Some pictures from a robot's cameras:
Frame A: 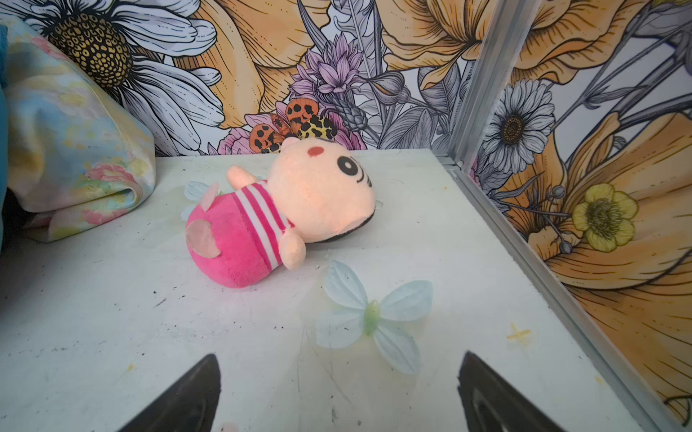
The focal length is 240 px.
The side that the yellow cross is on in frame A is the right.
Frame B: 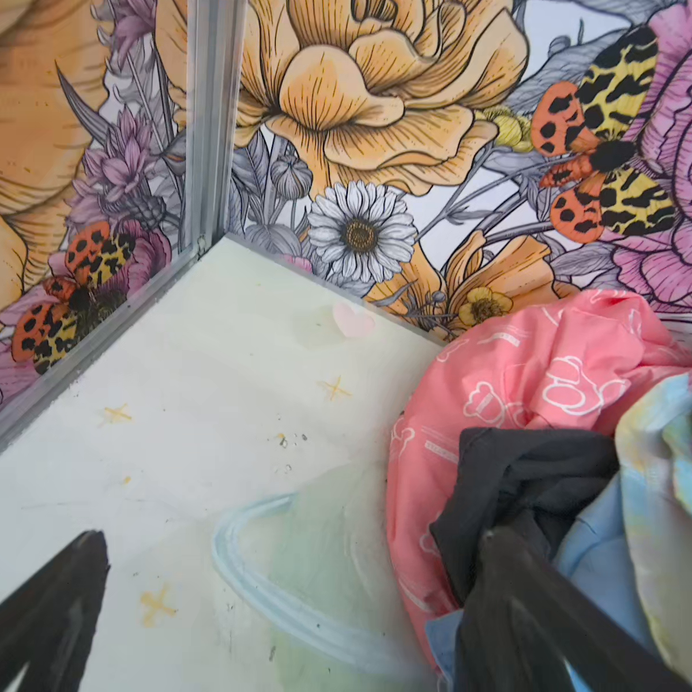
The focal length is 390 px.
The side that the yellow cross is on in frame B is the left.
